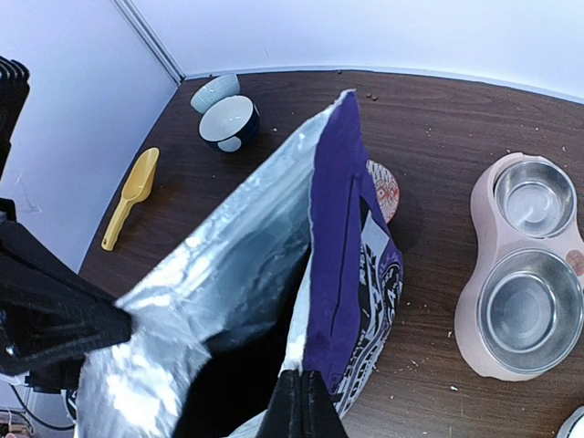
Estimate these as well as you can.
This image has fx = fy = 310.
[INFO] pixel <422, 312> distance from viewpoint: 35 centimeters
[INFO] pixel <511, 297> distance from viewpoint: 30 centimeters
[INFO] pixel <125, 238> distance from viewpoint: 56 centimeters
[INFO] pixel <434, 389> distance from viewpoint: 31 centimeters
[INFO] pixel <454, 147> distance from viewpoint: 44 centimeters
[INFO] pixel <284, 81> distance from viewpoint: 63 centimeters
